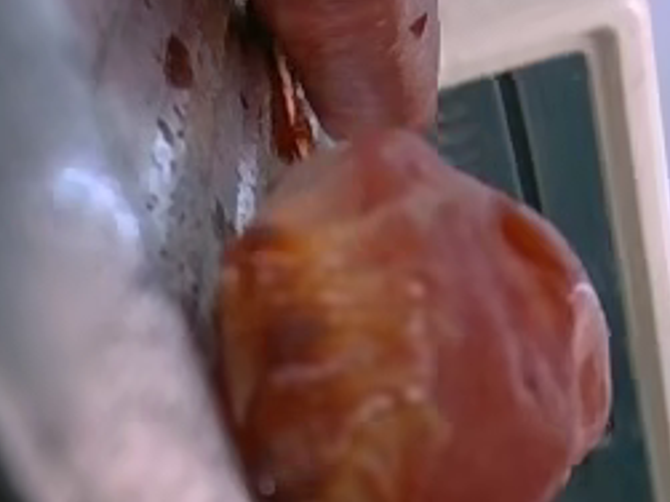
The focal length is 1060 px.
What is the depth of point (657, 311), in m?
0.393
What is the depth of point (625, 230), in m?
0.377
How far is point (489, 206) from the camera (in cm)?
6.7
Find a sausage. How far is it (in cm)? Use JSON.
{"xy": [436, 471], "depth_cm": 6.1}
